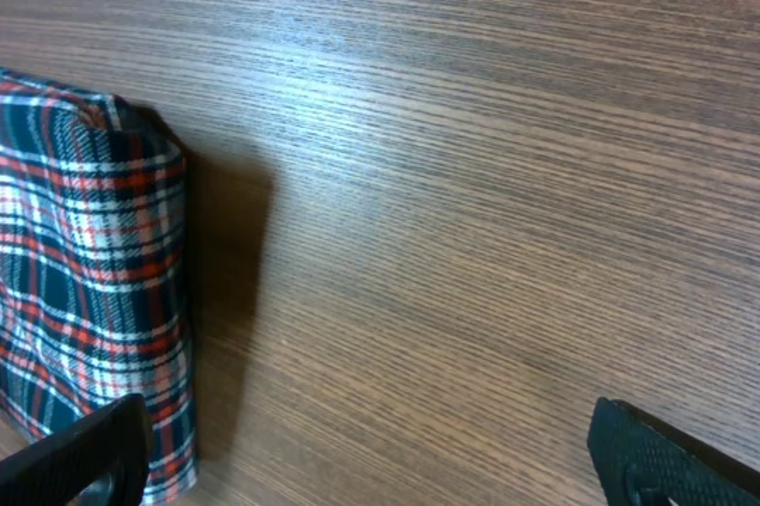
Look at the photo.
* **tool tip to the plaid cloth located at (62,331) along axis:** 10.9 centimeters
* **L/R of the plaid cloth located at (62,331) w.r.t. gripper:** left
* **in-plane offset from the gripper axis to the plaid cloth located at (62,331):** 15.4 centimeters to the left; 5.4 centimeters down
